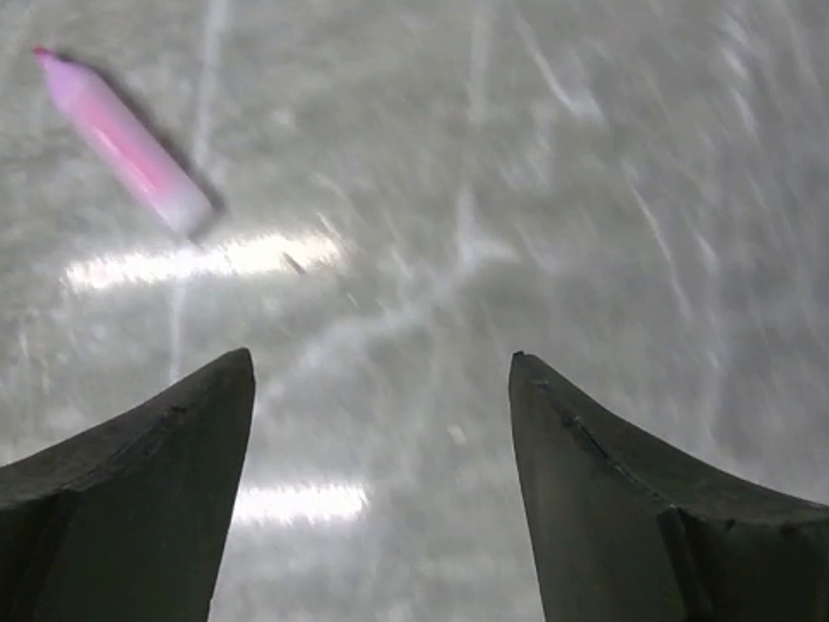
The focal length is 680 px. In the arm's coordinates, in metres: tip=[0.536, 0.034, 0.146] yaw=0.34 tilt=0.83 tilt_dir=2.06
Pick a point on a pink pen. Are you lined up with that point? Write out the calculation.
Pink pen: pixel (101, 117)
Where the gripper would land if lowered straight down: (443, 310)
Error right in the image ≈ -0.141 m
Error up in the image ≈ 0.079 m
Image right, in the arm's axes = (cos(yaw), sin(yaw)) = (cos(0.34), sin(0.34)) = (0.943, 0.333)
Image up, in the arm's axes = (-sin(yaw), cos(yaw)) = (-0.333, 0.943)
Move = error right * image right + error up * image up = -0.141 * (0.943, 0.333) + 0.079 * (-0.333, 0.943) = (-0.159, 0.028) m
Goal = tip + move = (0.536, 0.034) + (-0.159, 0.028) = (0.377, 0.062) m
Length of the move = sqrt((-0.159)^2 + 0.028^2) = 0.161 m
Lined up (within 0.02 m)? 0.161 >= 0.02, so no
